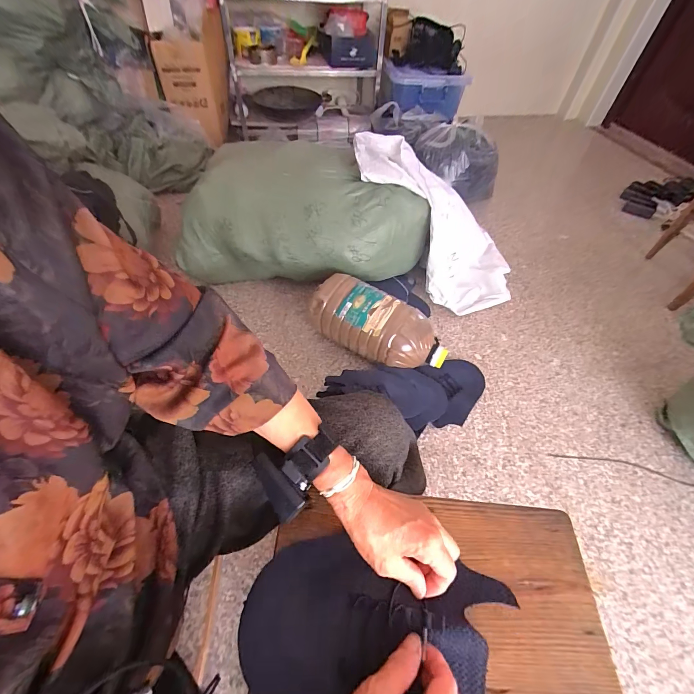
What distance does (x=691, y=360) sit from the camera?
103.2cm

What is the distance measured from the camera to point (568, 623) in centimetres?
32.2

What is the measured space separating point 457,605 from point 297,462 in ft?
0.679

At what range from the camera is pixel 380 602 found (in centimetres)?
31.8

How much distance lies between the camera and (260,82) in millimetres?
1414

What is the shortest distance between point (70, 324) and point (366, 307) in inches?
28.50

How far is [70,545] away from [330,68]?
150.8 centimetres

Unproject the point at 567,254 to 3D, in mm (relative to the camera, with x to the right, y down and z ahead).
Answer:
(883, -371, 1313)

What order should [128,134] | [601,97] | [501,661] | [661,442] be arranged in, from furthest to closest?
1. [601,97]
2. [128,134]
3. [661,442]
4. [501,661]

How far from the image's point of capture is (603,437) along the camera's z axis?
868 mm

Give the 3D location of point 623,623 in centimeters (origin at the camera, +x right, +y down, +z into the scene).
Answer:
(53.9, 53.9, 64.1)

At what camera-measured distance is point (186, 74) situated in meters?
1.474

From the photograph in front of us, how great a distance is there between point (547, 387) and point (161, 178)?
167.4 cm

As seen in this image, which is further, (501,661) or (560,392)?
(560,392)

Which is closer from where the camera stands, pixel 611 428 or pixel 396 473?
pixel 396 473

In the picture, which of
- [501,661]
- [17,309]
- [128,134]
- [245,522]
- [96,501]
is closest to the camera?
[17,309]

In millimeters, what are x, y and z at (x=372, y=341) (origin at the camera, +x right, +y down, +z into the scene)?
(68, -16, 876)

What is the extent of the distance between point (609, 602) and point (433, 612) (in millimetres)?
625

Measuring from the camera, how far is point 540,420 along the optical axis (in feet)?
2.914

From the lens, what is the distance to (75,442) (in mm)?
210

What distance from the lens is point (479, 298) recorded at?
3.613 feet

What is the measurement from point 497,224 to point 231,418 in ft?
4.632

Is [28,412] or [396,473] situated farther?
[396,473]
